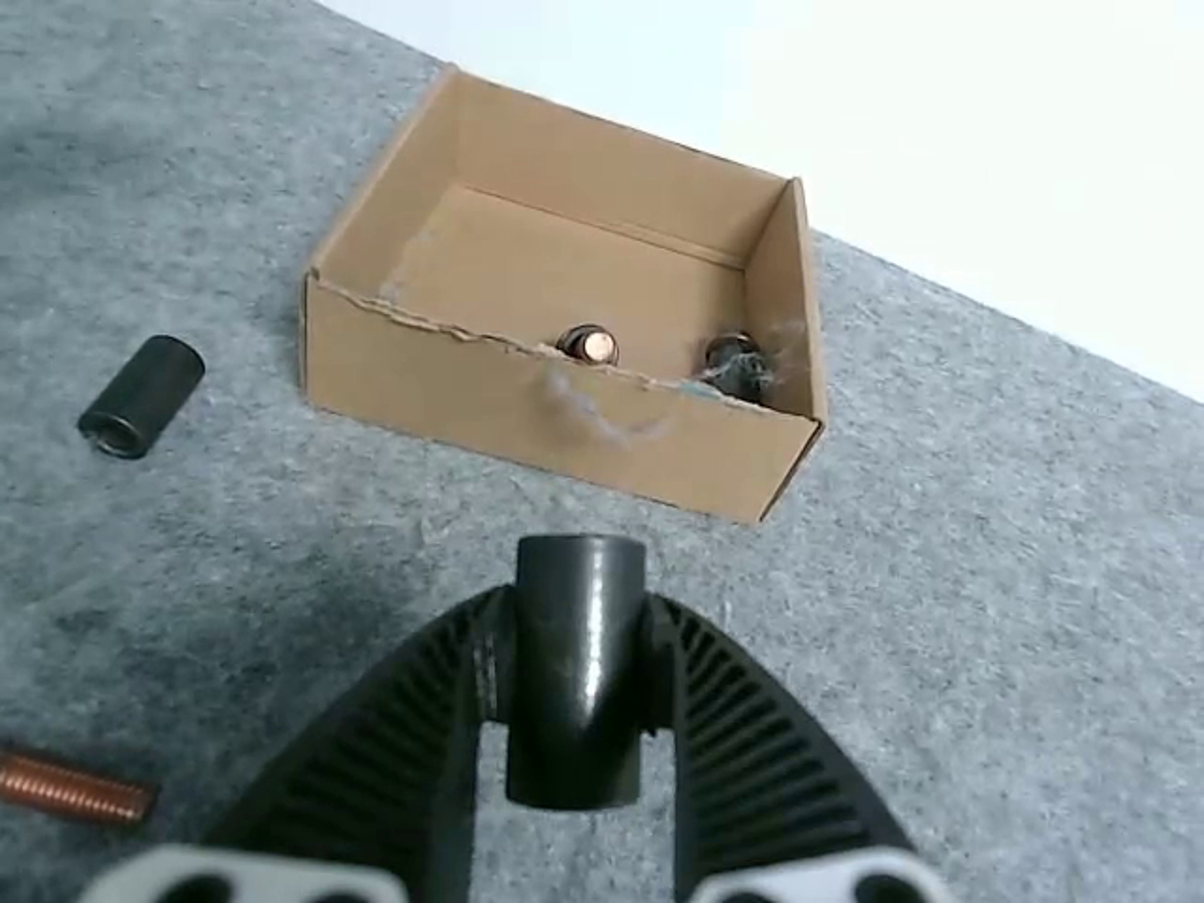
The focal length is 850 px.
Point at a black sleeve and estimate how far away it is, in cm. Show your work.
Pixel: (574, 727)
Opposite edges: (568, 535), (568, 809)
Apparent size = 809 - 535 = 274 px
True size: about 3.7 cm
Depth = focal length * true size / apparent size = 850 * 3.7 / 274 = 11.5 cm
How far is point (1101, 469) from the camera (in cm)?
35.9
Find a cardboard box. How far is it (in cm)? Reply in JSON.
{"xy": [544, 403], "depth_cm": 24.5}
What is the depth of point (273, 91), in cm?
38.2
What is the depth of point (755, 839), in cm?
8.1
